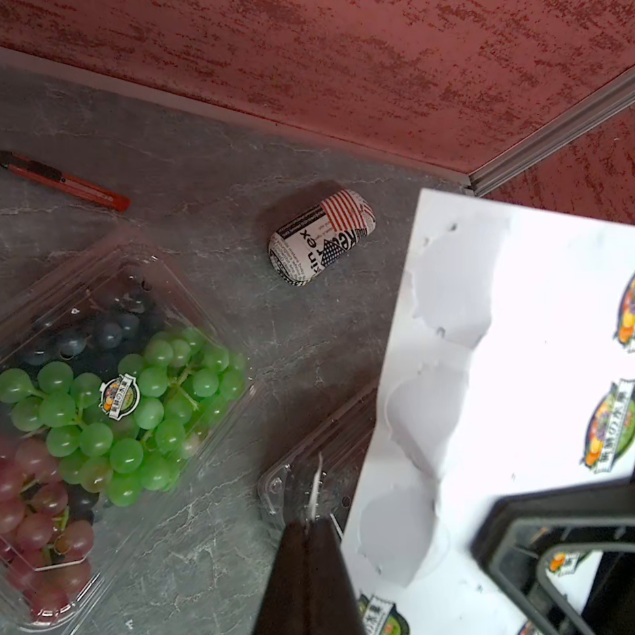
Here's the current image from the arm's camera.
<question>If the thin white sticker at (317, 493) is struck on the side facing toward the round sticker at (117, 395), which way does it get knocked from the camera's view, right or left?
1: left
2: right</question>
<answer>2</answer>
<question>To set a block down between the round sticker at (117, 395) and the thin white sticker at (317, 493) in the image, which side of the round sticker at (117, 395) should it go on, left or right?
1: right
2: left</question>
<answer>1</answer>
